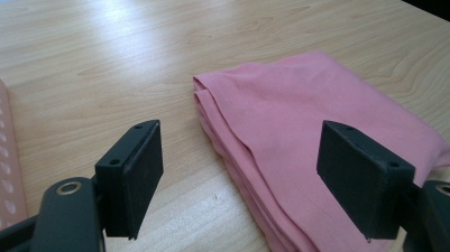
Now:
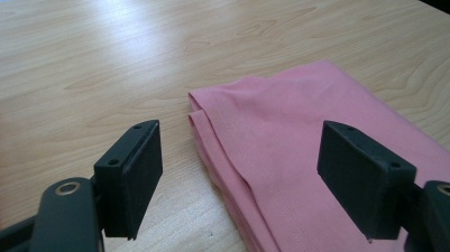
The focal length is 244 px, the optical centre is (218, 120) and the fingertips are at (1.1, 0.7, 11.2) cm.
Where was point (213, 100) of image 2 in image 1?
[216, 82]
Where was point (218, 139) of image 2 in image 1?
[221, 113]
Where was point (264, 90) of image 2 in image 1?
[262, 73]
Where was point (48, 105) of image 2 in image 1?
[63, 89]
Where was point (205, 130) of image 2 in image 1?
[210, 106]
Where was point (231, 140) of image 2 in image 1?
[233, 115]
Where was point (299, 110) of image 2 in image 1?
[294, 90]
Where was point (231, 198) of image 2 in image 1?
[234, 163]
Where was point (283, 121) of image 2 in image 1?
[279, 100]
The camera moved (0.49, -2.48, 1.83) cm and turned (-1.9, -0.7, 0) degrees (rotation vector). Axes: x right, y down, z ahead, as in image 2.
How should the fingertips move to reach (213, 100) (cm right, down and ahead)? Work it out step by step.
Same point in image 1: (216, 82)
Lens distortion: small
Corrected for the turn = (216, 82) rotated by (1.9, 0.7, 0) degrees = (219, 74)
Shift in y = 74 - 100 = -26 px
Pixels from centre = 74 - 120 = -46 px
Depth = (focal length * move down - pixels from centre * move ahead) / shift = (244 * (-2.48) - (-46) * 1.83) / (-26) = (-605.12 - (-84.18)) / (-26) = -520.94 / (-26) = 20.0 cm
Right of the camera = (x - centre x) * depth / focal length = (213 - 218) * 20.0 / 244 = -0.4 cm
Down from the camera = (y - centre y) * depth / focal length = (100 - 120) * 20.0 / 244 = -1.6 cm
Offset = (right, down, depth) - fingertips = (-0.4, -1.6, 20.0) - (1.1, 0.7, 11.2) = (-1.5, -2.3, 8.8) cm
Between the fingers? no
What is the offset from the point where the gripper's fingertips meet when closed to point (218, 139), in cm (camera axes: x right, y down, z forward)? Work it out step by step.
Same point in image 1: (221, 113)
Lens distortion: small
Corrected for the turn = (221, 113) rotated by (1.9, 0.7, 0) degrees = (224, 105)
Shift in y = 105 - 139 = -34 px
Pixels from centre = 105 - 120 = -15 px
Depth = (focal length * move down - pixels from centre * move ahead) / shift = (244 * (-2.48) - (-15) * 1.83) / (-34) = (-605.12 - (-27.45)) / (-34) = -577.67 / (-34) = 17.0 cm
Right of the camera = (x - centre x) * depth / focal length = (218 - 218) * 17.0 / 244 = 0.0 cm
Down from the camera = (y - centre y) * depth / focal length = (139 - 120) * 17.0 / 244 = 1.3 cm
Offset = (right, down, depth) - fingertips = (0.0, 1.3, 17.0) - (1.1, 0.7, 11.2) = (-1.1, 0.6, 5.8) cm
Between the fingers? no
